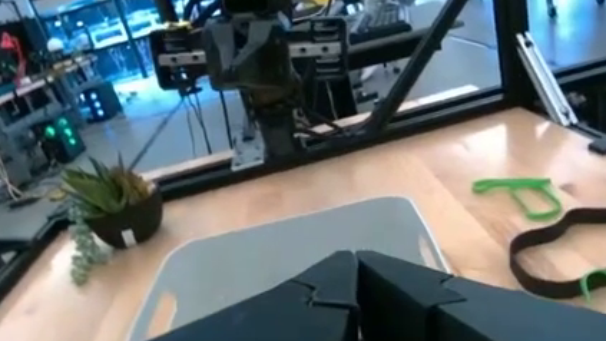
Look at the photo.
**Question:** Let me know the depth of the bin seen at column 274, row 261. Reply in plain English.
**Answer:** 378 mm or so.

**Question:** Could you work out the distance between point column 111, row 15 and point column 459, row 215? Reply in plain English.
**Answer:** That's roughly 4504 mm.

**Question:** Which is further into the scene, point column 459, row 215 or point column 287, row 231? Reply in plain English.
**Answer:** Point column 459, row 215 lies farther out.

**Question:** Point column 281, row 101 and point column 9, row 138: how much farther off is the second one? Reply in plain English.
**Answer:** Around 3075 mm, I think.

